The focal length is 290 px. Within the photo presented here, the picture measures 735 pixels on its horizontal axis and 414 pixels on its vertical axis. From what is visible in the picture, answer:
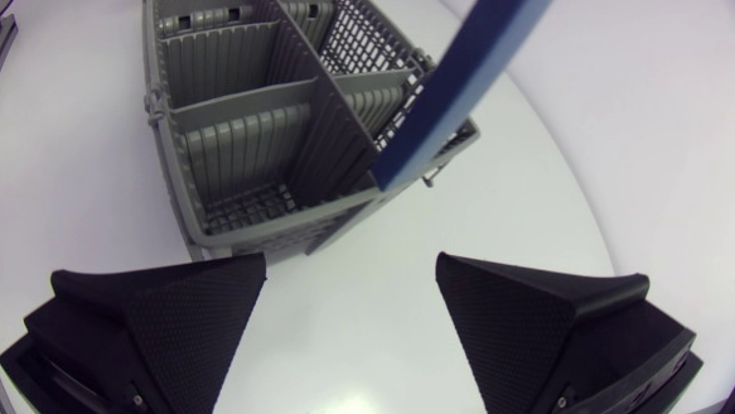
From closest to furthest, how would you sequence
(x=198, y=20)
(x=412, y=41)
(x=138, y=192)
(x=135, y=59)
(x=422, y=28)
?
(x=198, y=20) < (x=138, y=192) < (x=135, y=59) < (x=412, y=41) < (x=422, y=28)

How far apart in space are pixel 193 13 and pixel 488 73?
18.7cm

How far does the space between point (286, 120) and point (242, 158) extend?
3.3 centimetres

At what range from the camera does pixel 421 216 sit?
26.3 centimetres

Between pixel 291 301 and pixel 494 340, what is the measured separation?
0.500 feet

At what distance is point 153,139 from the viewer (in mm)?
178

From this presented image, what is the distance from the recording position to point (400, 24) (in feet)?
1.31

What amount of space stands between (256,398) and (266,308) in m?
0.07

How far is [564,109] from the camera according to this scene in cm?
46.4

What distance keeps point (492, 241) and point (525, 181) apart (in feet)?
0.47

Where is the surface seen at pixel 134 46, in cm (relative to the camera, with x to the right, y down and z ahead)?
(-24.7, -16.6, 19.1)

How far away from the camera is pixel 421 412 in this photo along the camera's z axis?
0.625 feet

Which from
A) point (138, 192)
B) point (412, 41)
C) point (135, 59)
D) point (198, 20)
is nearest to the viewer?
point (198, 20)

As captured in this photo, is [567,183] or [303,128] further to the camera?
[567,183]

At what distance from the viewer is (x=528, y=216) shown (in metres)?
0.34

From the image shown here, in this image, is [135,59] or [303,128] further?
[135,59]

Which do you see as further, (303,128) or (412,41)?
(412,41)

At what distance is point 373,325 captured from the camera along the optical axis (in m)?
0.21

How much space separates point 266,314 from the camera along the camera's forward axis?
17.6 cm

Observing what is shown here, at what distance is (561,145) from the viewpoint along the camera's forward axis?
1.640ft

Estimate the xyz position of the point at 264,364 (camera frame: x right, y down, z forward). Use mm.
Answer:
(-67, 106, 162)

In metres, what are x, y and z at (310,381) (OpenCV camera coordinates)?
(-0.037, 0.122, 0.170)

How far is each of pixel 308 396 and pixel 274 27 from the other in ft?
0.80
